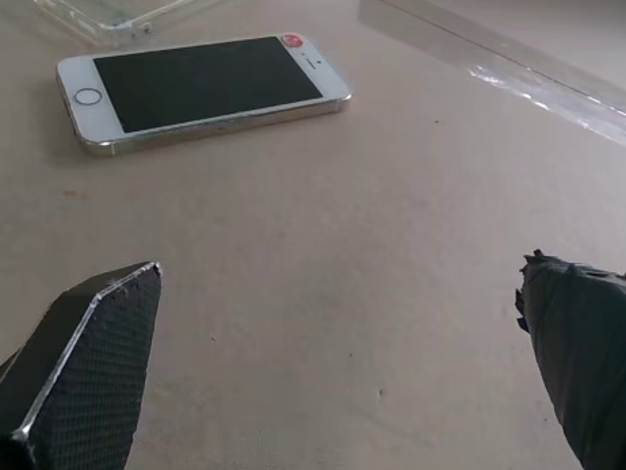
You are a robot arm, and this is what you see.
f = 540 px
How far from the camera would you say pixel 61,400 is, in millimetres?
approximately 63 millimetres
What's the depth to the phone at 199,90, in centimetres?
approximately 21.8 centimetres
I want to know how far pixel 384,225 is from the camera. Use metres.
approximately 0.194 metres
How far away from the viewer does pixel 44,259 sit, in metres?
approximately 0.160 metres
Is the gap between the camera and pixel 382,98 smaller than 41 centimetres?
yes
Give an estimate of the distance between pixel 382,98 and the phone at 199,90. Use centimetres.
approximately 8.2 centimetres
